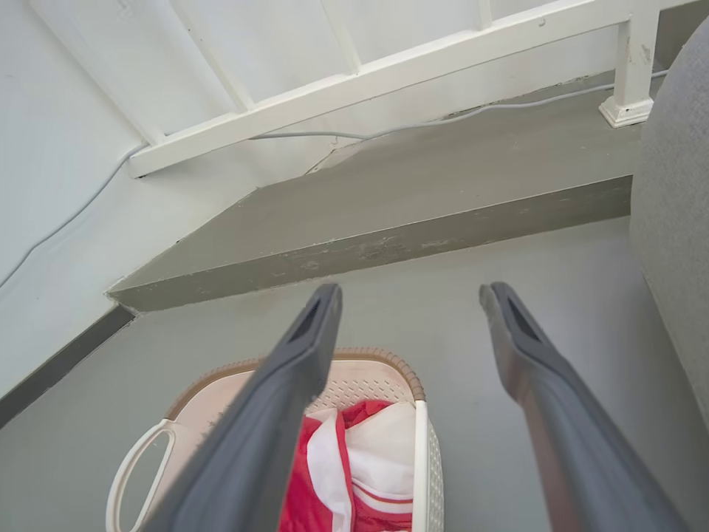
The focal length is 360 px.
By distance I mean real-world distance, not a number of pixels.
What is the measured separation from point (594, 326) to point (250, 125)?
576 millimetres

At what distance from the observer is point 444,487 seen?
13.70 inches

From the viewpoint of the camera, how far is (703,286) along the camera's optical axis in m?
0.20

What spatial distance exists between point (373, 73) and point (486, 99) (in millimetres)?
343

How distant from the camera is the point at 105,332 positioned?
0.80 metres

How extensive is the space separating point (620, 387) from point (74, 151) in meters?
0.86

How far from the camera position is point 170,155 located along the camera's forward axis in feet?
2.19

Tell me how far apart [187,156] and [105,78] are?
0.522ft

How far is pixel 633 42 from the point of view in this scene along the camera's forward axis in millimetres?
425

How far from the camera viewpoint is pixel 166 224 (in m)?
0.78

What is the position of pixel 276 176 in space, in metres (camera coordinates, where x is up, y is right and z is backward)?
(0.208, -0.176, -0.858)

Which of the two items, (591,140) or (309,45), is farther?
(309,45)

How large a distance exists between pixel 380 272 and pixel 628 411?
14.86 inches

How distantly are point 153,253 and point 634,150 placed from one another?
0.88m

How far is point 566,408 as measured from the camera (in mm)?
63

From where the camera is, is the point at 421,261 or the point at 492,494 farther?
the point at 421,261

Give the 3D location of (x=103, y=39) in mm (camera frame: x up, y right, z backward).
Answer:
(359, -396, -598)

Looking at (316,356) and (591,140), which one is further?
(591,140)

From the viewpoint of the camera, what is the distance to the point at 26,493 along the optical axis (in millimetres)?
601

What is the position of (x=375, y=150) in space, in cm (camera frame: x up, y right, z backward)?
(24.2, 4.6, -74.9)

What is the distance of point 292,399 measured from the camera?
80 mm

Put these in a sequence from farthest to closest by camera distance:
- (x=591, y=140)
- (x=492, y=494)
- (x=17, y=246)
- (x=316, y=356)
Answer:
(x=17, y=246), (x=591, y=140), (x=492, y=494), (x=316, y=356)

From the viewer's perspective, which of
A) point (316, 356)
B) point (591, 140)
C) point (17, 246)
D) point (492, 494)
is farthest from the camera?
point (17, 246)
